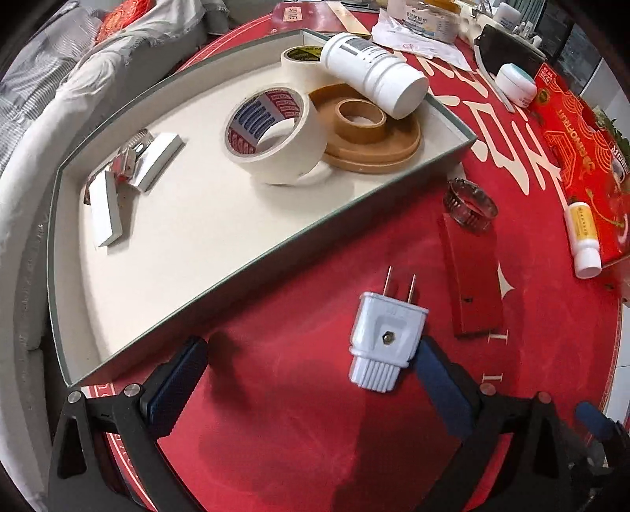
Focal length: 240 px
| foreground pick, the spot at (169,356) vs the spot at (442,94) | The spot at (169,356) |
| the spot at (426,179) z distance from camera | 118 mm |
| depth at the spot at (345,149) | 121 mm |
